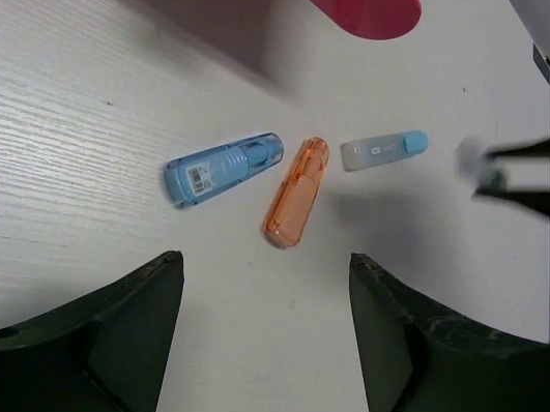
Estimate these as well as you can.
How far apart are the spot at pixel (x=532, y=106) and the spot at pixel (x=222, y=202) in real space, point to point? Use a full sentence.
A straight line from the spot at pixel (x=532, y=106) to the spot at pixel (x=222, y=202) would be 68.4 cm long.
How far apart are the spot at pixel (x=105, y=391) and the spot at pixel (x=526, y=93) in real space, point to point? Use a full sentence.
A straight line from the spot at pixel (x=105, y=391) to the spot at pixel (x=526, y=93) would be 78.9 cm long.
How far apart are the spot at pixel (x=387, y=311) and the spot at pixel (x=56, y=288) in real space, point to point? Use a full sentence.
A straight line from the spot at pixel (x=387, y=311) to the spot at pixel (x=56, y=288) would be 15.5 cm long.
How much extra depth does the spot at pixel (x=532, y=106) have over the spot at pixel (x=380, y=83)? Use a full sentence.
How much farther the spot at pixel (x=532, y=106) is than the spot at pixel (x=380, y=83) from the camera: 32.8 cm.
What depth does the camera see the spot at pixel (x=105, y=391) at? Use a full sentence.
The estimated depth of the spot at pixel (x=105, y=391) from the camera is 8.4 cm.
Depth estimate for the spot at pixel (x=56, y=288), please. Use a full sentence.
Relative to the camera, the spot at pixel (x=56, y=288) sits at a depth of 18.4 cm.
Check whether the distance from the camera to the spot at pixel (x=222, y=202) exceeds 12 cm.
Yes
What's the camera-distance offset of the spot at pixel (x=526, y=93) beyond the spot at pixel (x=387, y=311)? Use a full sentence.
Along the depth axis, the spot at pixel (x=526, y=93) lies beyond the spot at pixel (x=387, y=311) by 58.6 cm.
